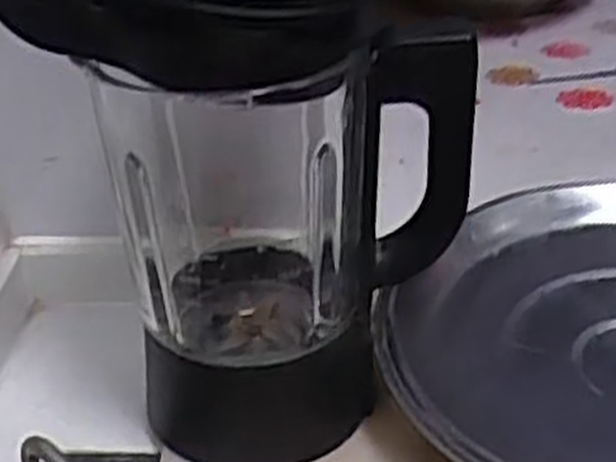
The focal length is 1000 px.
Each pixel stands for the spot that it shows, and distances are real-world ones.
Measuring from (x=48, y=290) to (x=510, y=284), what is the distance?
0.344 meters

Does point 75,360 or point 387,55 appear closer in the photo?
point 387,55

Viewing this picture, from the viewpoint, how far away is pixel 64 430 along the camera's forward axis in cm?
65.8

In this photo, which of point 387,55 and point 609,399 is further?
point 609,399

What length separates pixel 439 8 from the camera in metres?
1.005

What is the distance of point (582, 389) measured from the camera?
0.612m

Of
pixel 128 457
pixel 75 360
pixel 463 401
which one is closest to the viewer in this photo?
pixel 463 401

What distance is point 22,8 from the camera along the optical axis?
1.666ft

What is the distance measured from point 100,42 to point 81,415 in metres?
0.280

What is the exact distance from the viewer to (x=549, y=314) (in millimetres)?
663

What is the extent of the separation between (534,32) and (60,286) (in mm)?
594

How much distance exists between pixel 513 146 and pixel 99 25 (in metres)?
0.509

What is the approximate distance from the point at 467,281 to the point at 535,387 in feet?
0.290

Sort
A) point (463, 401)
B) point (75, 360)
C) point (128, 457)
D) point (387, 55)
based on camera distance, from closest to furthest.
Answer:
point (387, 55) → point (463, 401) → point (128, 457) → point (75, 360)

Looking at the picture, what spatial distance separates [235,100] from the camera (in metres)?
0.486

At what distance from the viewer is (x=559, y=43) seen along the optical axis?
1081 mm

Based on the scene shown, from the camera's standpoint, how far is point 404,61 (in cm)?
51.5

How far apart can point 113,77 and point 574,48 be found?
26.73 inches

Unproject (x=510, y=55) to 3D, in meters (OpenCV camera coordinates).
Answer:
(0.205, -0.176, 1.056)

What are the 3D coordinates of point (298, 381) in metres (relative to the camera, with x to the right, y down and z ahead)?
(-0.006, 0.098, 0.646)

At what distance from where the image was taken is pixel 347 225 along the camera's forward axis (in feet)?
1.841

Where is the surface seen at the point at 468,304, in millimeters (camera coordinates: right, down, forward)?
(103, 48, 644)
